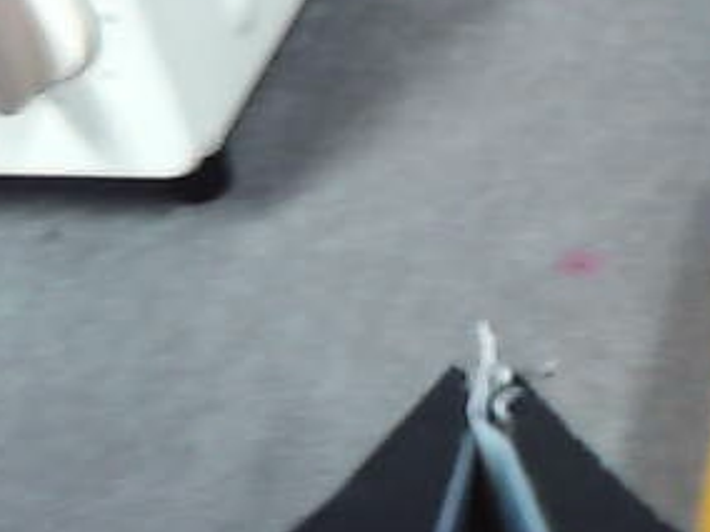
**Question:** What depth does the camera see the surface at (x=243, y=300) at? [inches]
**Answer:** The depth of the surface at (x=243, y=300) is 12.3 inches.

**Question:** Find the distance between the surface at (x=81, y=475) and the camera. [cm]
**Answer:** The surface at (x=81, y=475) sits 28.2 centimetres from the camera.

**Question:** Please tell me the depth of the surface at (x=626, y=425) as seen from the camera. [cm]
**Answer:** In this image, the depth of the surface at (x=626, y=425) is roughly 25.8 centimetres.

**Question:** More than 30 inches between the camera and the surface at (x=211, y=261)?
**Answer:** No

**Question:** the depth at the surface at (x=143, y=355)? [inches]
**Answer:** The range from the camera to the surface at (x=143, y=355) is 12.1 inches.

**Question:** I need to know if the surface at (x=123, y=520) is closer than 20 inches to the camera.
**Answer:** Yes

